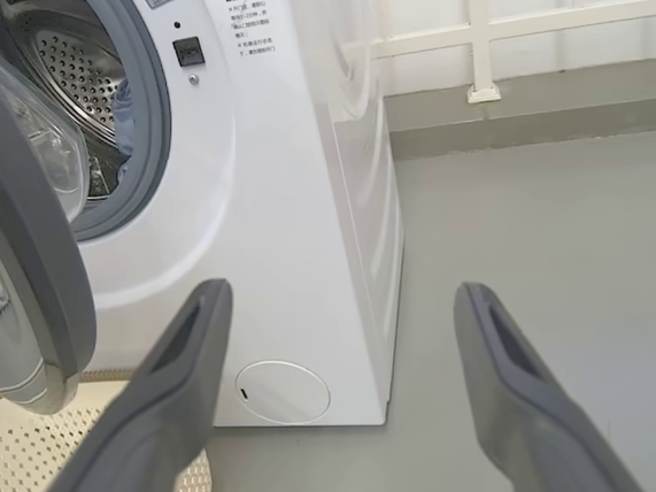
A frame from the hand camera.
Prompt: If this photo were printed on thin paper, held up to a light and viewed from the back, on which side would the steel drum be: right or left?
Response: Right.

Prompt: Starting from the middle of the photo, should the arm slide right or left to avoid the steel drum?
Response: Right.

